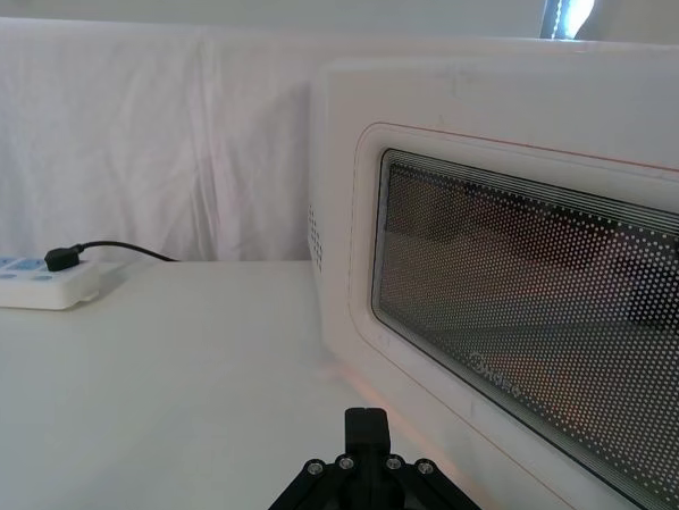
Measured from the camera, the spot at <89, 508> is 25.7 cm away.
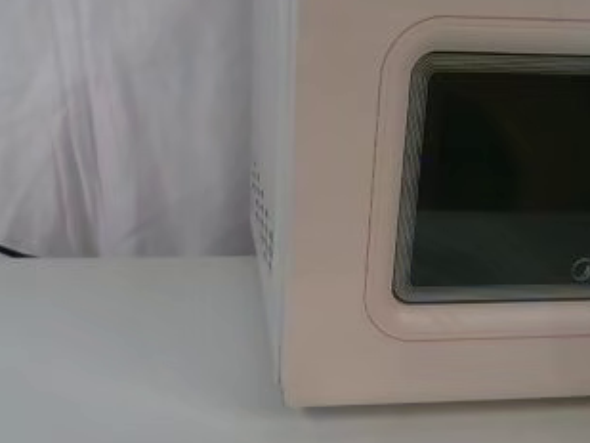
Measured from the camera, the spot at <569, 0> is 33.4 cm away.
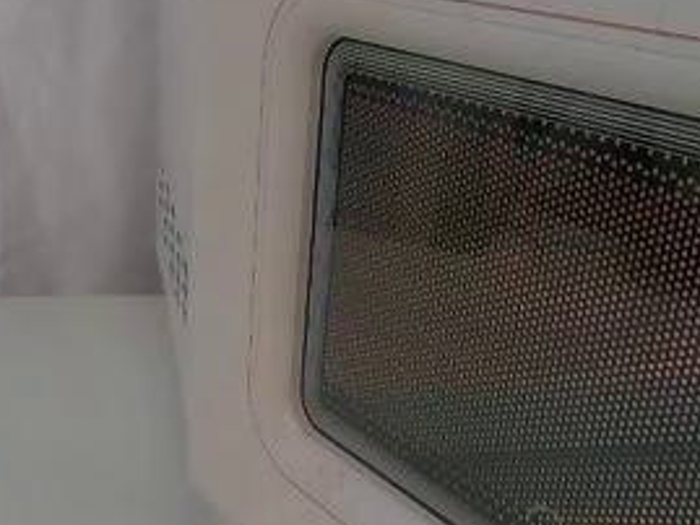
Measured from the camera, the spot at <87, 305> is 60.5 cm away.
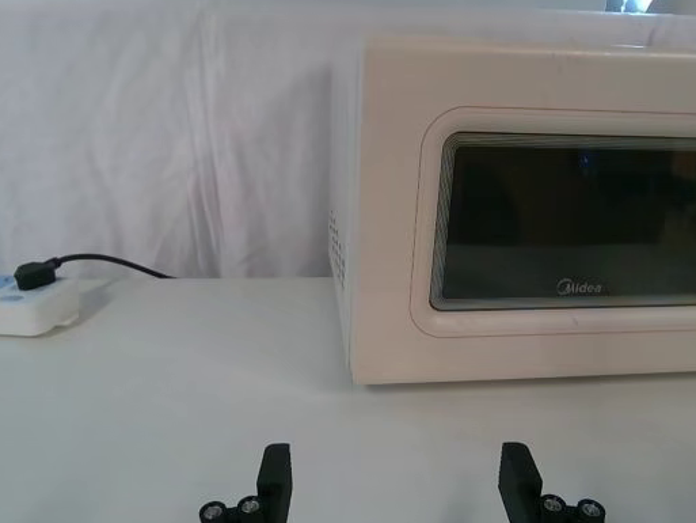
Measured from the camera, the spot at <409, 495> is 30.9 cm away.
